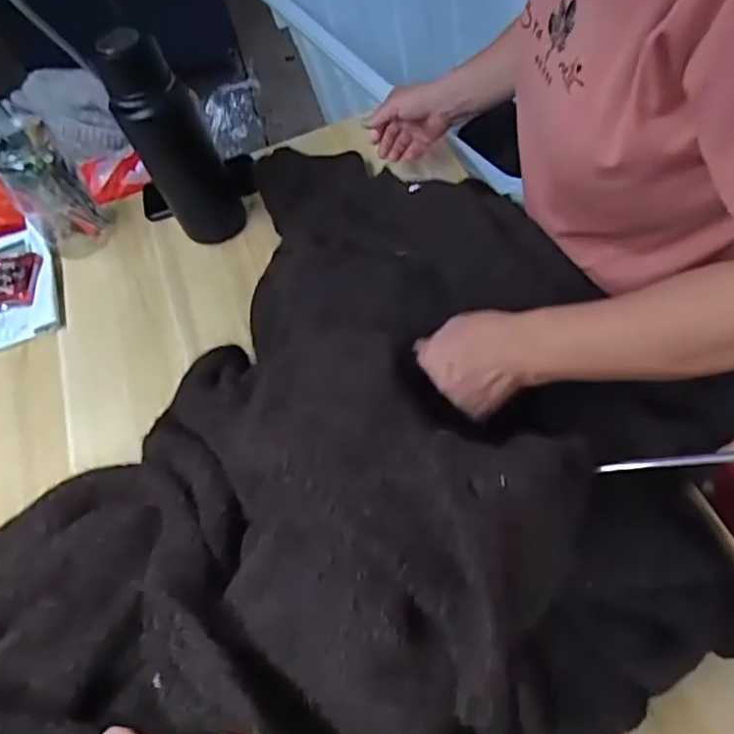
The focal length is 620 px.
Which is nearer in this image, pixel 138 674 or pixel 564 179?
pixel 564 179

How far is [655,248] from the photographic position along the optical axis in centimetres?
46.9

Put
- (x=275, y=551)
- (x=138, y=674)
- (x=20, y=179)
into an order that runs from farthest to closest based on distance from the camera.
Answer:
(x=20, y=179) → (x=138, y=674) → (x=275, y=551)

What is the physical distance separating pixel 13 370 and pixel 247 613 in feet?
1.677

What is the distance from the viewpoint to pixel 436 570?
37.9 cm

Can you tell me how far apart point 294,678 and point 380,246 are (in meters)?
0.402

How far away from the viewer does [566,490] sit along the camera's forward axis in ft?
1.131

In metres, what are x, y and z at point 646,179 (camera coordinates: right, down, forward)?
(0.191, -0.128, 0.404)

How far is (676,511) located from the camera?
458mm

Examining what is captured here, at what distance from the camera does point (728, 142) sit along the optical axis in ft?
1.086

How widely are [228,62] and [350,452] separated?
7.194 feet

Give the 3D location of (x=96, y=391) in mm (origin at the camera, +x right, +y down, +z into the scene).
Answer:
(-290, 29, 726)

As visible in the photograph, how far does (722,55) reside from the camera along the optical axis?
312 mm

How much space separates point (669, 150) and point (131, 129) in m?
0.551

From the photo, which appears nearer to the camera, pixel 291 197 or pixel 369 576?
pixel 369 576

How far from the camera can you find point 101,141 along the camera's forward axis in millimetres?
1071

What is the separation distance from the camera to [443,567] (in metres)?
0.378

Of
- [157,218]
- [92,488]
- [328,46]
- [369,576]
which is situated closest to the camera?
[369,576]

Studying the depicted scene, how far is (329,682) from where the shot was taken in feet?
1.291

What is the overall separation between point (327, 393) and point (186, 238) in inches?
19.17

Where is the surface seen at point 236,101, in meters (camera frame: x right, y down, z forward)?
(-0.178, -0.379, 0.940)

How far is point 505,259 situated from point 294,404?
23.3 centimetres

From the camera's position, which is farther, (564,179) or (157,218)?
(157,218)
